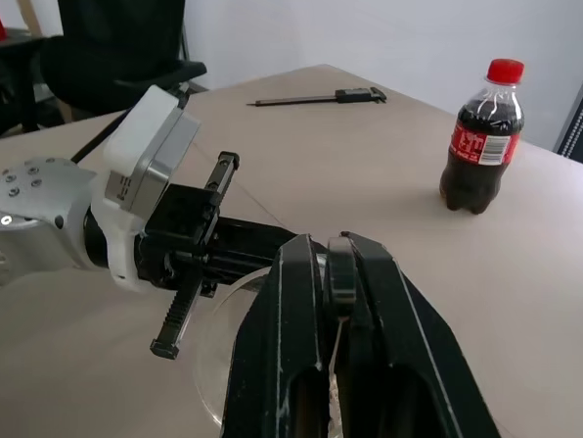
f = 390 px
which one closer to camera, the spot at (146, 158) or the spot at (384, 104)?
spot at (146, 158)
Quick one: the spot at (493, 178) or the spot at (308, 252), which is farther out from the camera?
spot at (493, 178)
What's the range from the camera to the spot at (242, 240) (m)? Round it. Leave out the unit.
0.21
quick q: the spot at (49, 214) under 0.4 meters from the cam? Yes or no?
yes
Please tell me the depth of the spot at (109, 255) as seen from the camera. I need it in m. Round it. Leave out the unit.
0.20
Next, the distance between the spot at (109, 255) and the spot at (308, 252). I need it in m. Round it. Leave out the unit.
0.15
